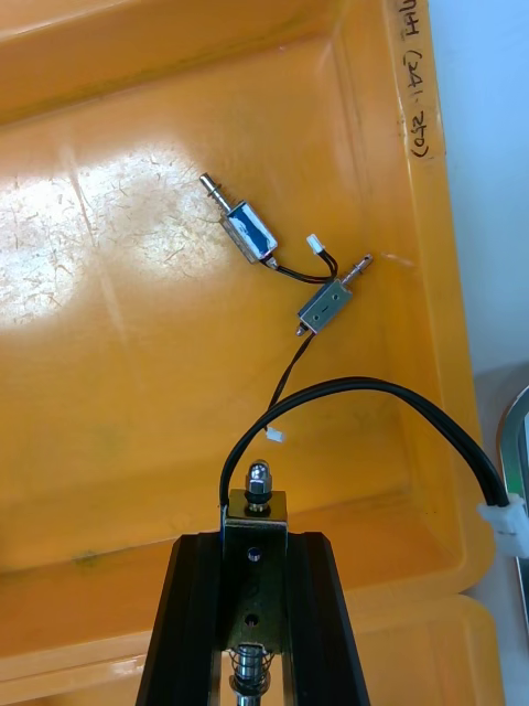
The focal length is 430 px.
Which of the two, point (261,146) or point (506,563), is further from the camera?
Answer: point (506,563)
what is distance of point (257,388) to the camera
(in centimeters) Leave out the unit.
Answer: 26.6
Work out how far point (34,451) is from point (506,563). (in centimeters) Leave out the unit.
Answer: 32.8
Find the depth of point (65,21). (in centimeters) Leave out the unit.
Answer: 16.7
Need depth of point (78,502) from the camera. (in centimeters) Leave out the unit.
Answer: 28.7
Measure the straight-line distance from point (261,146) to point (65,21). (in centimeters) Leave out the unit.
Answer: 10.2
